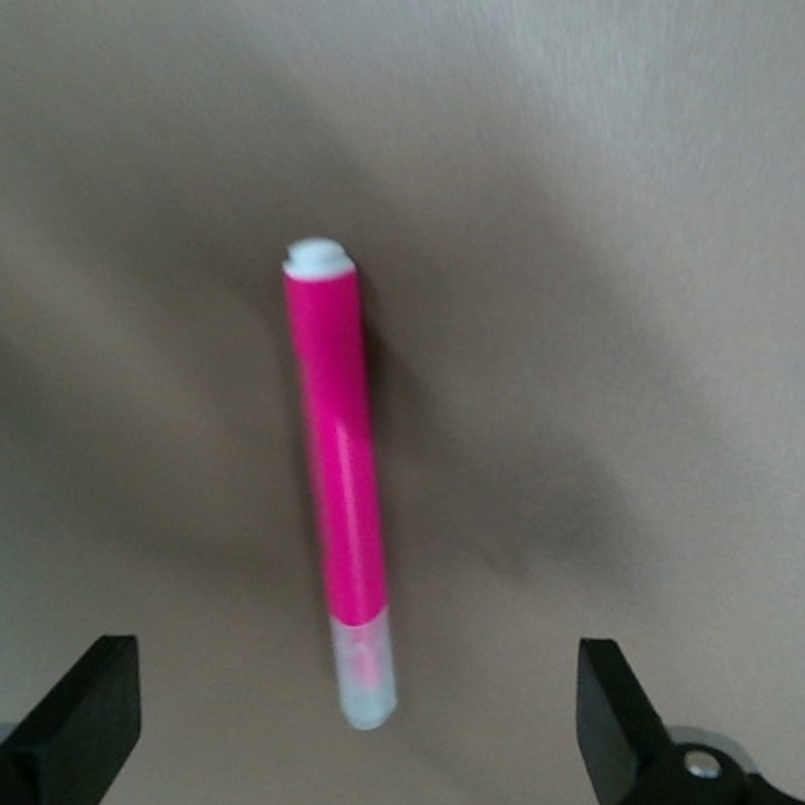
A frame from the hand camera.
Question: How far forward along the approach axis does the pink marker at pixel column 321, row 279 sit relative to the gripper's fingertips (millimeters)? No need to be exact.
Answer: Estimated 8 mm.

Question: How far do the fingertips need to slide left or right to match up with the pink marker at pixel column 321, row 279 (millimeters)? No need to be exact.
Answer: Around 9 mm left.

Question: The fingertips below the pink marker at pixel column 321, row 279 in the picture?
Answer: Yes.

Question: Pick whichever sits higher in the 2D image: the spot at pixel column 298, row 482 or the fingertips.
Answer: The spot at pixel column 298, row 482 is higher in the 2D image.

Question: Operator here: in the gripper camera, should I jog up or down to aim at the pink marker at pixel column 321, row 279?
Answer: Move up in the image.

